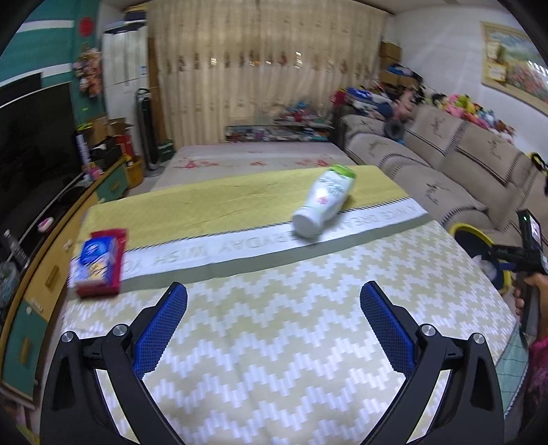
depth to point (378, 270) ... 0.240 m
depth to point (426, 90) ... 1.536 m
depth to point (380, 204) ... 0.358 m
depth to point (326, 46) ... 1.945 m
depth to point (298, 340) ... 0.173 m
depth to point (350, 51) ... 1.970 m
